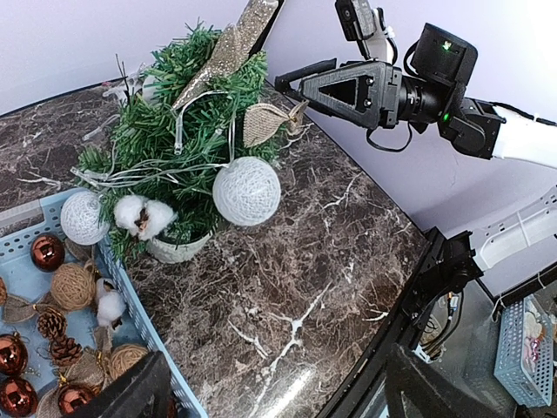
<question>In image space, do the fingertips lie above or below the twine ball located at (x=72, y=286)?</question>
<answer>In the camera image, the fingertips are below the twine ball located at (x=72, y=286).</answer>
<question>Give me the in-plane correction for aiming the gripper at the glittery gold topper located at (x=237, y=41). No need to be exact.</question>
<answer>Translate 2 cm left and 12 cm up.</answer>
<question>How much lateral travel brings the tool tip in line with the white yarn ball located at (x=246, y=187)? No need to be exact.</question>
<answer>Roughly 2 cm left for the white yarn ball located at (x=246, y=187).</answer>
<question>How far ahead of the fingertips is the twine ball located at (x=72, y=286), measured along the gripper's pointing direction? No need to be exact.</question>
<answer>Looks like 14 cm.</answer>
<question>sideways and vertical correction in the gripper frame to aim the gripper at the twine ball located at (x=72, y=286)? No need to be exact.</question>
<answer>The sideways and vertical offset from the gripper's axis to the twine ball located at (x=72, y=286) is 21 cm left and 9 cm down.</answer>
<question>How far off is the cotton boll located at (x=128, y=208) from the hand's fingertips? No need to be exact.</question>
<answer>Around 18 cm to the cotton boll located at (x=128, y=208).</answer>
